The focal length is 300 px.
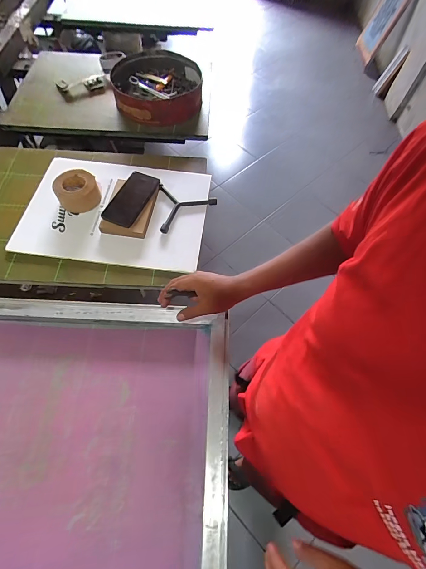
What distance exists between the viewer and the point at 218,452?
18.62 inches

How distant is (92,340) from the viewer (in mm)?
560

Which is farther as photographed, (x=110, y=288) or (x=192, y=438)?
(x=110, y=288)

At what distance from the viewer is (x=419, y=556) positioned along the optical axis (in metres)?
0.228

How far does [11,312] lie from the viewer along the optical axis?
0.564 meters

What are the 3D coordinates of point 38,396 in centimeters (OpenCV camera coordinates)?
(-30.5, 19.6, 52.4)

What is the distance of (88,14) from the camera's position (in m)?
1.409

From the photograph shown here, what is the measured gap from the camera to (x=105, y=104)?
0.910 m

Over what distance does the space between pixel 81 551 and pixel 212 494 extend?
0.202 metres

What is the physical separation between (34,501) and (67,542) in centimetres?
7.9

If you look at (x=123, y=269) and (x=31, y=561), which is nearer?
(x=31, y=561)

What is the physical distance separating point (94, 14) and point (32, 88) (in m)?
0.821

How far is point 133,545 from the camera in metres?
0.435

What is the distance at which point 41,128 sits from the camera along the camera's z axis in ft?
2.871

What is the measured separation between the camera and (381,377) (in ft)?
0.785

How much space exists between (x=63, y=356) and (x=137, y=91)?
762mm

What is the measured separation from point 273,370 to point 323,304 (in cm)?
15.2

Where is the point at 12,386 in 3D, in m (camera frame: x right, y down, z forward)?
(-0.355, 0.180, 0.529)

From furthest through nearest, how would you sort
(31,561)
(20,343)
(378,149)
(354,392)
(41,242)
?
(378,149) → (41,242) → (20,343) → (31,561) → (354,392)

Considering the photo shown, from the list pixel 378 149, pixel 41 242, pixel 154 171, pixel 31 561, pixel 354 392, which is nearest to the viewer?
pixel 354 392

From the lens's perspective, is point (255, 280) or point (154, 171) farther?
point (154, 171)

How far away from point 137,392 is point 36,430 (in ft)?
0.572

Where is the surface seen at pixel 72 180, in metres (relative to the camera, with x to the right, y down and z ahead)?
(-0.329, -0.243, 0.700)
